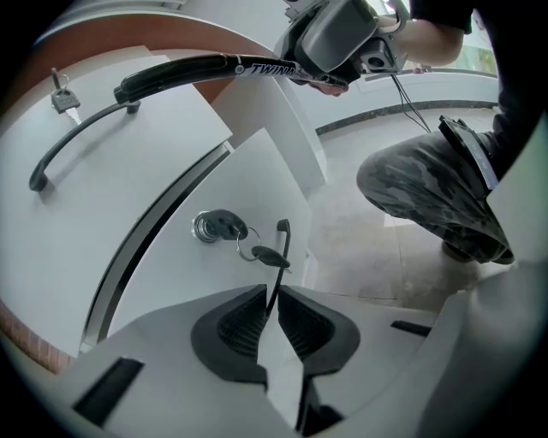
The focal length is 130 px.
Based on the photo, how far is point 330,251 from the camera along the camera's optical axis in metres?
0.448

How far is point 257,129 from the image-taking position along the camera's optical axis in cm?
62.0

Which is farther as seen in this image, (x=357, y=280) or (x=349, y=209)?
(x=349, y=209)

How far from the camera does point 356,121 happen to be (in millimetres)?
1113

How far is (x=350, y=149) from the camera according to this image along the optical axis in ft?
2.754

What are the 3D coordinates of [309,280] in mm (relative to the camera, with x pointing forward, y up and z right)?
(390, -193, 116)

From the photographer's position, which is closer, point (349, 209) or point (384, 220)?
point (384, 220)

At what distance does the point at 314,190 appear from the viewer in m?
0.737

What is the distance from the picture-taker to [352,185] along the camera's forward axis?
0.600 metres

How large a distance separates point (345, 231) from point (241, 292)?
0.484 m

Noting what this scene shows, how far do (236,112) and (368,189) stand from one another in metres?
0.727

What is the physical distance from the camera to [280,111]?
1.684 feet

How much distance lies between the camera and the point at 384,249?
1.120 feet

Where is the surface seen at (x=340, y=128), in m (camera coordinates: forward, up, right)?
(1.231, 1.079, 0.782)

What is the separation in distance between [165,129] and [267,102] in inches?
24.26

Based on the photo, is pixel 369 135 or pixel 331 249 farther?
pixel 369 135

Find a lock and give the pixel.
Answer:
[207,226]

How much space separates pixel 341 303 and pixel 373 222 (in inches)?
19.27
